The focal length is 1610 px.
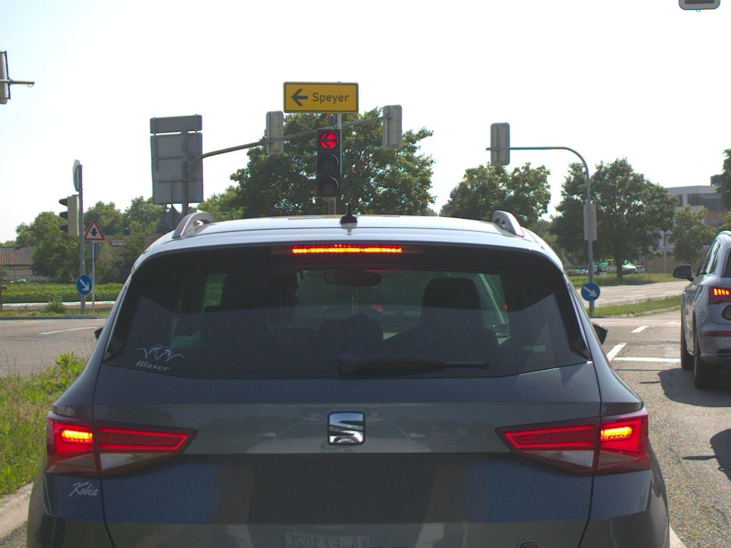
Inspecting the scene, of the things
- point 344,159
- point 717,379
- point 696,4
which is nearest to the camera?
point 717,379

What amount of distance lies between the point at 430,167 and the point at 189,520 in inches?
2625

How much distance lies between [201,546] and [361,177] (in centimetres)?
6289

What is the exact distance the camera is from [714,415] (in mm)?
14158

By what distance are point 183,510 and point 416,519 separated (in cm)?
58

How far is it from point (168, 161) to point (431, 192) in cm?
1885

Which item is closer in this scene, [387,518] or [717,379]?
[387,518]

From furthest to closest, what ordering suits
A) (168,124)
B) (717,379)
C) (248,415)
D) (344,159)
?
(344,159) → (168,124) → (717,379) → (248,415)

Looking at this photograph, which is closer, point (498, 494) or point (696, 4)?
point (498, 494)

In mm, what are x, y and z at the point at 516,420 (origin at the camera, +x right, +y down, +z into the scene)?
(370, 358, 3948)

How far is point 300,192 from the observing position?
225 ft

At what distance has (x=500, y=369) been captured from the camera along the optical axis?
3923 mm

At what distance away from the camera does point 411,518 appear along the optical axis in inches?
157

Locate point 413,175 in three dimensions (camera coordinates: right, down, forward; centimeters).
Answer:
(202, -412, 6789)

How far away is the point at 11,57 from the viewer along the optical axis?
40.6 metres

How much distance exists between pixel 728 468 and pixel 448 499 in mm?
7384

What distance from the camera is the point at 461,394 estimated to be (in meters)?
4.00

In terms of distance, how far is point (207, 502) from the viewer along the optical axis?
158 inches

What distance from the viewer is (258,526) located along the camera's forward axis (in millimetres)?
3991

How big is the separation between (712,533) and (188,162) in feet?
148

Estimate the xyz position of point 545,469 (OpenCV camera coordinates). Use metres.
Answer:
(0.46, 0.50, 4.12)

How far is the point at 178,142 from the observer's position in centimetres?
5289

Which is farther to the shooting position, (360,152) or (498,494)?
(360,152)
